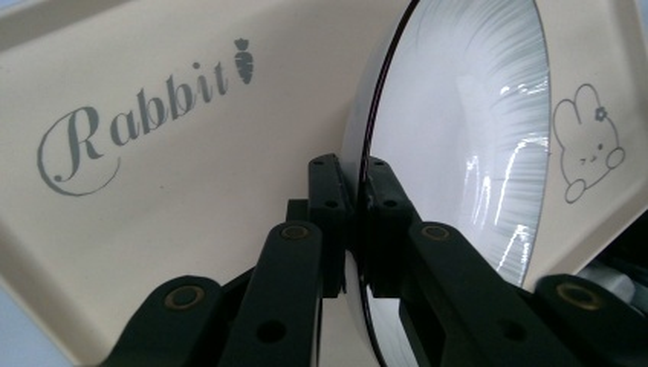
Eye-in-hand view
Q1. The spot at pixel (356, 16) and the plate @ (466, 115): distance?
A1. 3.1 inches

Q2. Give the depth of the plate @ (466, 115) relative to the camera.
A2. 7.2 inches

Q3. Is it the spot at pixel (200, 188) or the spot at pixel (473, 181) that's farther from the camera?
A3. The spot at pixel (473, 181)

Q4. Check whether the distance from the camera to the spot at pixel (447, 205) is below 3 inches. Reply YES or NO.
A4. NO

